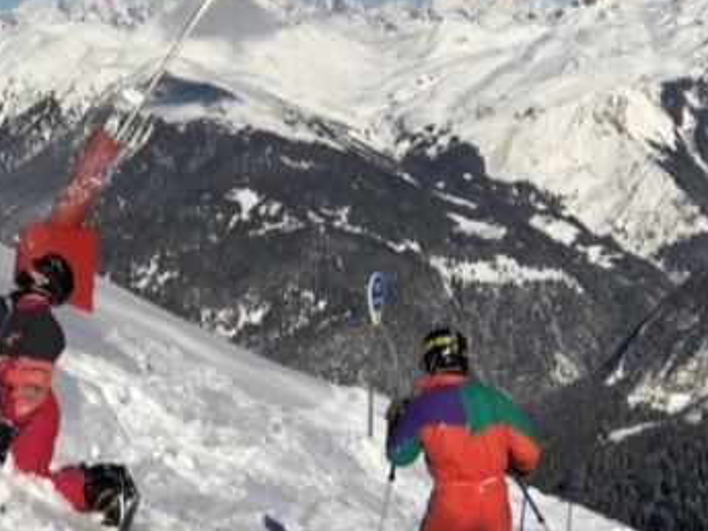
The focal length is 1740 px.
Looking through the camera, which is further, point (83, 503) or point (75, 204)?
point (75, 204)

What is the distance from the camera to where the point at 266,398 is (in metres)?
25.1

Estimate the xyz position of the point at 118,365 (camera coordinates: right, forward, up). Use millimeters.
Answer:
(-2973, 21770, -1261)

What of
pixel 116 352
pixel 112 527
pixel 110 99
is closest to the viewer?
pixel 112 527

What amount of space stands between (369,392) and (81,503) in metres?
13.3

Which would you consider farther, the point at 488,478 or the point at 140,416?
the point at 140,416

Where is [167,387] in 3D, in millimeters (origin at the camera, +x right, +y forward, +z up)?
(-2379, 22074, -1566)

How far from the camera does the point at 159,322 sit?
28505 millimetres

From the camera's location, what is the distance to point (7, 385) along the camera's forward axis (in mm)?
14346

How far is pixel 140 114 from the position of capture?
19034 mm

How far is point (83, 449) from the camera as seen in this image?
17.7 m

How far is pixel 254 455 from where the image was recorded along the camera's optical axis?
2057 centimetres

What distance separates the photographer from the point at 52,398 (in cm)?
1484

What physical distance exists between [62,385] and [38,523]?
6.07 meters

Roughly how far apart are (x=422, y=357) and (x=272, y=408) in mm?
12355

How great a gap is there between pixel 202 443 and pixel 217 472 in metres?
1.10

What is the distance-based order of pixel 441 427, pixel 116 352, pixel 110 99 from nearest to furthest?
1. pixel 441 427
2. pixel 110 99
3. pixel 116 352

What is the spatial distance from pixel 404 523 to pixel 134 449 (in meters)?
3.76

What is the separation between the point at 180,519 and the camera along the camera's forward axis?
16481 mm

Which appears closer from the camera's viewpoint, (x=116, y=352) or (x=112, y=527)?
(x=112, y=527)

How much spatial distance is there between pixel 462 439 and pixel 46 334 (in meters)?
4.08

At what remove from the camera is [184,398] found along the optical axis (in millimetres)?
22009

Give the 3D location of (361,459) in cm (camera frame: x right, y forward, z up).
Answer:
(10, 2428, -272)
